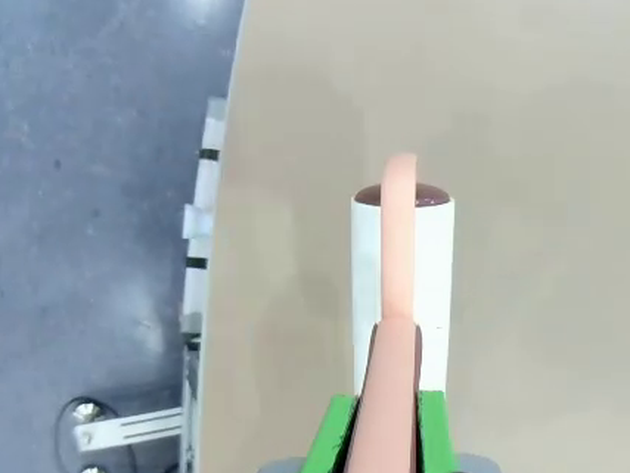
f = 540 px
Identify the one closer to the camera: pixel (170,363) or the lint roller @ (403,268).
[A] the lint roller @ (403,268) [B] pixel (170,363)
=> A
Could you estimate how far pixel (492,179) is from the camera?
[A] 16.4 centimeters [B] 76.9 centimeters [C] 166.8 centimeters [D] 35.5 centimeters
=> D
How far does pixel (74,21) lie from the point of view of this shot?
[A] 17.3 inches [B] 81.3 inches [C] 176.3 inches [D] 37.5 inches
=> D
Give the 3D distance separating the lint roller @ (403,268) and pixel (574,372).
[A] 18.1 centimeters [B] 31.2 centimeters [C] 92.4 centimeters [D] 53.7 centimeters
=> B
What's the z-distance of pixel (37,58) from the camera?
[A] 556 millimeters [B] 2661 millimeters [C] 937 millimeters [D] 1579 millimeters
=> C
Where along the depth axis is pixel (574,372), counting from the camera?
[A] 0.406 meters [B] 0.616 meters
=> A
